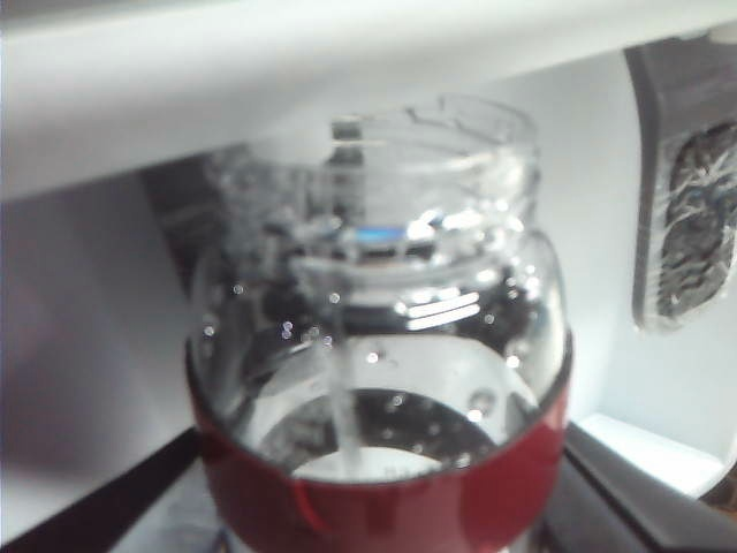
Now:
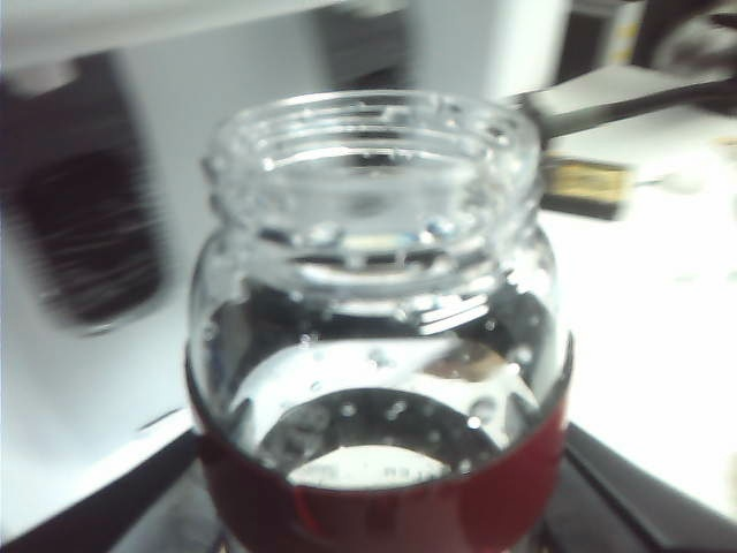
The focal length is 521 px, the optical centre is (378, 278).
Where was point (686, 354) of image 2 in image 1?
out of view
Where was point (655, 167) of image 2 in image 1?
out of view
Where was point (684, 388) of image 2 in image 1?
out of view
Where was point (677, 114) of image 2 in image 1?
out of view
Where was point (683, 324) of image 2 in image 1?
out of view
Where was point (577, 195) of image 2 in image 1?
out of view
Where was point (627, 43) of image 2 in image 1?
out of view
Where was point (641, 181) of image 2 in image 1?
out of view
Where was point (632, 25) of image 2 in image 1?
out of view
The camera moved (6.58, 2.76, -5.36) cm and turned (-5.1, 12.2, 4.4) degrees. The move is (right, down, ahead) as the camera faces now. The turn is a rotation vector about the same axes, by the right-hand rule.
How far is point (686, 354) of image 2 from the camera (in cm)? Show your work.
Match in image 1: out of view, so can't triangulate
Depth ≈ 32.0 cm
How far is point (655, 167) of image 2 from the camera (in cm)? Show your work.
Match in image 1: out of view, so can't triangulate
Depth ≈ 49.1 cm
